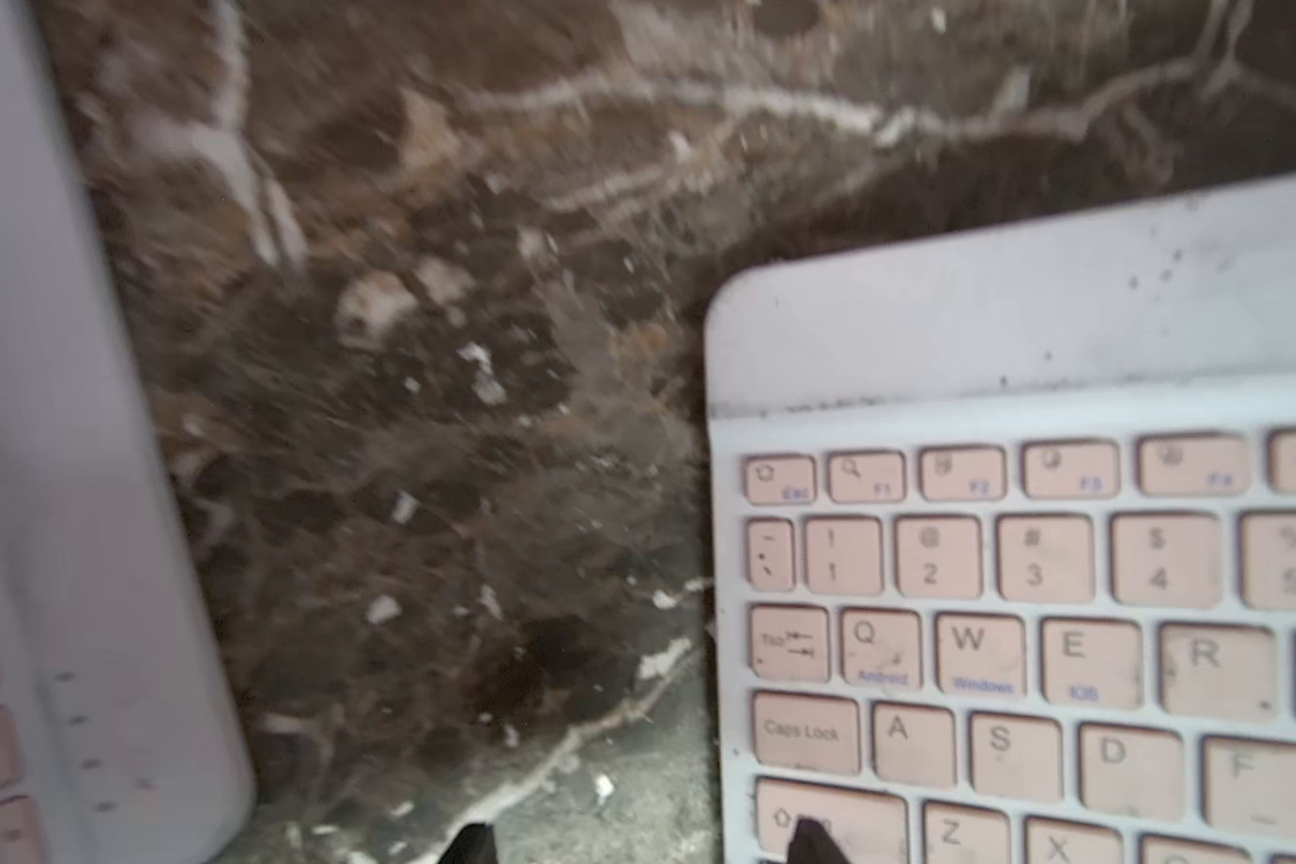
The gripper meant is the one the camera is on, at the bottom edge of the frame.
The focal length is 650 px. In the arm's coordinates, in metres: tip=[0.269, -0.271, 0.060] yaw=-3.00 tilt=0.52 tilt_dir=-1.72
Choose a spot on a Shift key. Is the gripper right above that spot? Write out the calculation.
Shift key: at (869, 819)
Going straight down, the gripper lands at: (604, 745)
Error right in the picture ≈ 0.045 m
Error up in the picture ≈ -0.004 m
Picture right, in the arm's axes = (cos(yaw), sin(yaw)) = (cos(-3.00), sin(-3.00)) = (-0.990, -0.141)
Picture up, in the arm's axes = (-sin(yaw), cos(yaw)) = (0.141, -0.990)
Move = error right · picture right + error up · picture up = 0.045 · (-0.990, -0.141) + (-0.004) · (0.141, -0.990) = (-0.045, -0.002) m
New position = tip + move = (0.269, -0.271) + (-0.045, -0.002) = (0.224, -0.273) m
Length of the move = √((-0.045)² + (-0.002)²) = 0.045 m
Lined up (within 0.02 m)? 0.045 ≥ 0.02, so no
